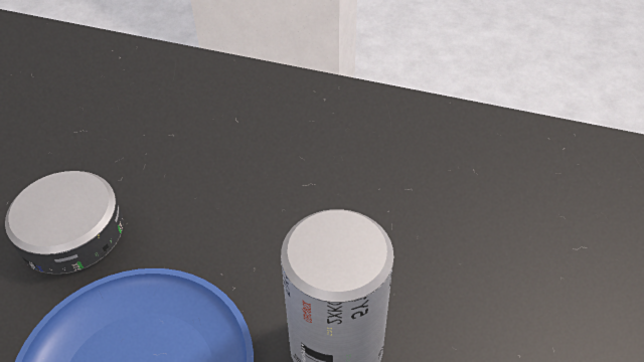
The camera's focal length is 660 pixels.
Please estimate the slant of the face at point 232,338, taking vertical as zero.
Around 59 deg.
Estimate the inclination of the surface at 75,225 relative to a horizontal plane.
Around 0 deg.
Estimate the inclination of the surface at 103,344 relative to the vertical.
Around 90 deg.
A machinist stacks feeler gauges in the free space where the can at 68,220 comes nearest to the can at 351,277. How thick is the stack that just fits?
Around 16.6 centimetres.
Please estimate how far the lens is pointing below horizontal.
Around 48 deg.
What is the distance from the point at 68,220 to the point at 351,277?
Around 25.7 centimetres.
